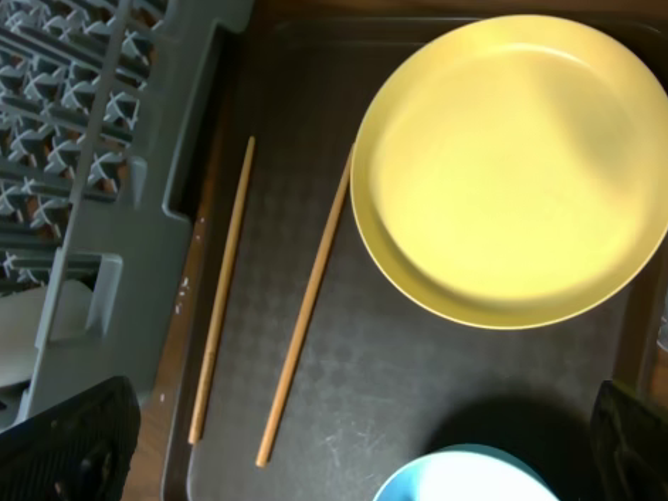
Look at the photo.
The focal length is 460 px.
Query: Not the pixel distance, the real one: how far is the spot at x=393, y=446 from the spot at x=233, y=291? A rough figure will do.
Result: 162 millimetres
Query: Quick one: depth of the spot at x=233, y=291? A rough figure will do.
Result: 358 millimetres
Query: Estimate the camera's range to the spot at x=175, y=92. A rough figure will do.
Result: 330 millimetres
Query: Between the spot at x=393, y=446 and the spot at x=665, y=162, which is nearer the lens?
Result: The spot at x=665, y=162
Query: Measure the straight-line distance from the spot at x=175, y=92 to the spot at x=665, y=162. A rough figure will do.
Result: 313 millimetres
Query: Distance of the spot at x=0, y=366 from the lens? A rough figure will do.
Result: 318 millimetres
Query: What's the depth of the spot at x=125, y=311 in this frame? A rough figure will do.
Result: 343 millimetres
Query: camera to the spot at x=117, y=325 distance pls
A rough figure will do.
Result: 341 millimetres
